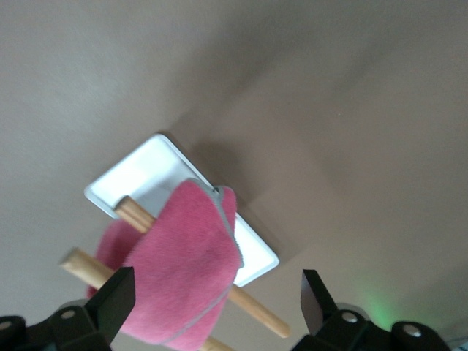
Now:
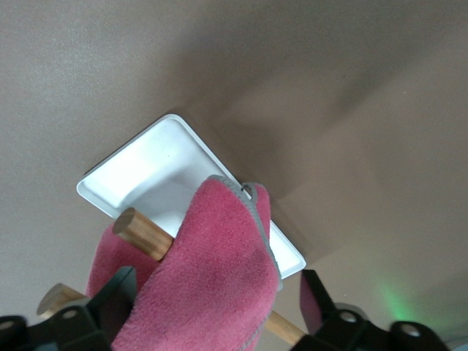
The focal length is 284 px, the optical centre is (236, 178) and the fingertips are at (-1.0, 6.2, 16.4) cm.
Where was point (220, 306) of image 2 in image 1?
[190, 269]
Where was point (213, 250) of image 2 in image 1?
[184, 228]
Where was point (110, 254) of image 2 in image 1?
[110, 240]
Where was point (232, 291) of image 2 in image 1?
[200, 259]
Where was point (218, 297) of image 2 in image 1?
[188, 263]
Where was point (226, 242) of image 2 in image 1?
[194, 223]
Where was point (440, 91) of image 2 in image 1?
[368, 113]
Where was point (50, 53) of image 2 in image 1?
[69, 91]
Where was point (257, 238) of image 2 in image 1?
[219, 222]
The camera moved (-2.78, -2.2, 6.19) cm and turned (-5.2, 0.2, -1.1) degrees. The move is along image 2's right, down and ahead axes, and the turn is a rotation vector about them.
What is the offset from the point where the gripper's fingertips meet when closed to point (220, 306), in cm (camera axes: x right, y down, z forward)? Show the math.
Match in image 1: (190, 269)
Lens distortion: small
Corrected for the turn = (190, 269) rotated by (5.2, -0.2, 1.1) degrees = (189, 240)
Parallax in y = 240 - 306 = -66 px
Pixels from centre = 240 - 178 = 62 px
Depth = (focal length * move down - pixels from centre * move ahead) / parallax = (284 * (-2.2) - 62 * 6.19) / (-66) = (-624.8 - 383.78) / (-66) = -1008.58 / (-66) = 15.3 cm
Right of the camera = (x - centre x) * depth / focal length = (220 - 236) * 15.3 / 284 = -0.9 cm
Down from the camera = (y - centre y) * depth / focal length = (306 - 178) * 15.3 / 284 = 6.9 cm
From the fingertips = (right, down, depth) - fingertips = (-0.9, 6.9, 15.3) - (-1.0, 6.2, 16.4) = (0.1, 0.7, -1.1) cm
If I closed now, would that point be between the fingertips? yes
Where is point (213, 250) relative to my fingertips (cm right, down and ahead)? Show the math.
Match in image 1: (184, 228)
Lens distortion: small
Corrected for the turn = (184, 228) rotated by (5.2, -0.2, 1.1) degrees = (183, 201)
Parallax in y = 201 - 250 = -49 px
Pixels from centre = 201 - 178 = 23 px
Depth = (focal length * move down - pixels from centre * move ahead) / parallax = (284 * (-2.2) - 23 * 6.19) / (-49) = (-624.8 - 142.37) / (-49) = -767.17 / (-49) = 15.7 cm
Right of the camera = (x - centre x) * depth / focal length = (213 - 236) * 15.7 / 284 = -1.3 cm
Down from the camera = (y - centre y) * depth / focal length = (250 - 178) * 15.7 / 284 = 4.0 cm
From the fingertips = (right, down, depth) - fingertips = (-1.3, 4.0, 15.7) - (-1.0, 6.2, 16.4) = (-0.3, -2.2, -0.7) cm
If I closed now, would that point be between the fingertips? no
